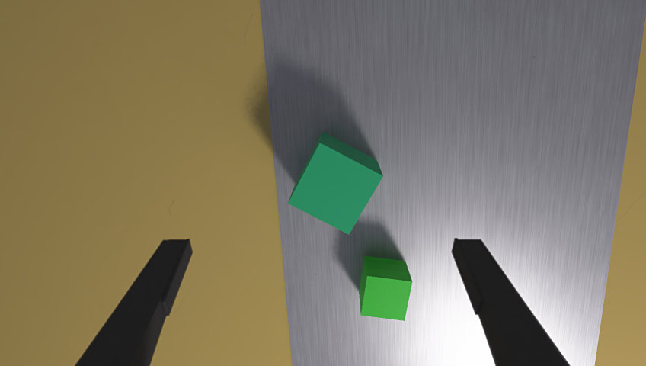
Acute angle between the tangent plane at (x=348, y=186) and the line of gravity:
90°
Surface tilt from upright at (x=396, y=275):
1°
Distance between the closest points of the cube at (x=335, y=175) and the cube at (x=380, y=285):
0.041 meters
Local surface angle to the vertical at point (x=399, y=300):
90°
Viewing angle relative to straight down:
16°
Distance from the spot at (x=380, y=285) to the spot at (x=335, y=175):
0.094 meters
